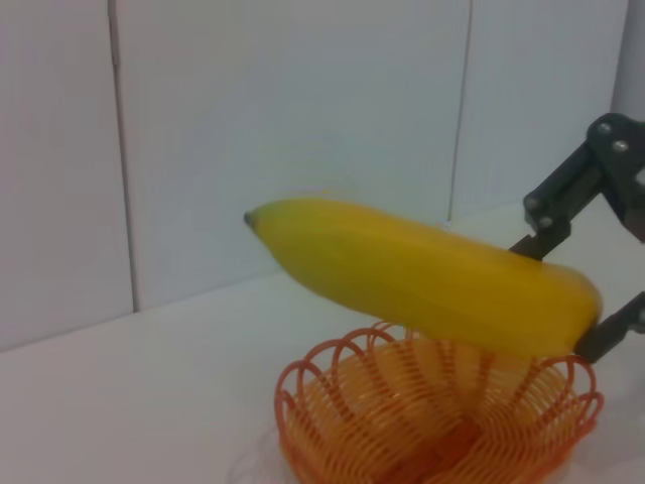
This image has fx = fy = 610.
Query: Give a pixel on the basket, and its distance along the optical axis in centimetres.
Result: (x=433, y=429), 33 centimeters
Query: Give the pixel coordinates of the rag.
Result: I'd need a view that shows the rag, and this one doesn't.
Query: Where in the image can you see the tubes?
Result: I can't see the tubes here.
Query: Say how far the spot at (x=103, y=244) is from the spot at (x=491, y=443). (in centimetres) Round it. Use a full sentence.
Result: The spot at (x=103, y=244) and the spot at (x=491, y=443) are 28 centimeters apart.
